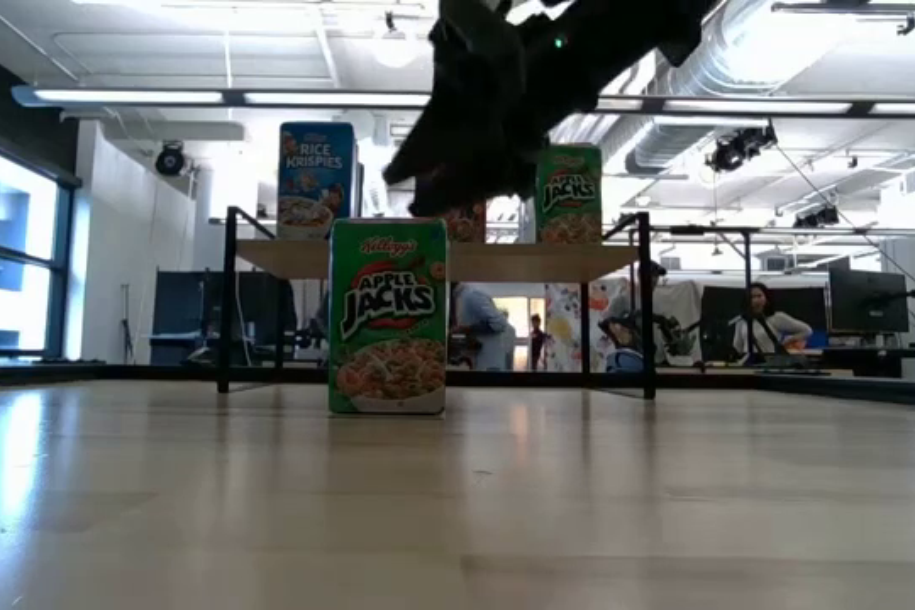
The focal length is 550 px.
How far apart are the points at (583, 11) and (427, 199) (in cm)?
15.5
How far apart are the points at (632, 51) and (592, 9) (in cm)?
3.7
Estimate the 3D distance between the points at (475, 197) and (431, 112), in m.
0.09
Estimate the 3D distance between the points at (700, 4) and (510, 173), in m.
0.17
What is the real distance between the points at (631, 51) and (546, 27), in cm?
5.6
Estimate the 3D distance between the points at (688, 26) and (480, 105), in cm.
15.2
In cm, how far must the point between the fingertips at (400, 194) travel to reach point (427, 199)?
3.1
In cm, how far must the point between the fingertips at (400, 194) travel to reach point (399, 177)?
3.4
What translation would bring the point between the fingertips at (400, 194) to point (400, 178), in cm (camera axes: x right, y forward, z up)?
0.1, -3.4, 0.3
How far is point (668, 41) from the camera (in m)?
0.36
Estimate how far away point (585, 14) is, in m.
0.34
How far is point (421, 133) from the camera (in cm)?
34.1
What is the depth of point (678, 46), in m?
0.36
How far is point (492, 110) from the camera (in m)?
0.32
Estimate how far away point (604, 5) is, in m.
0.34
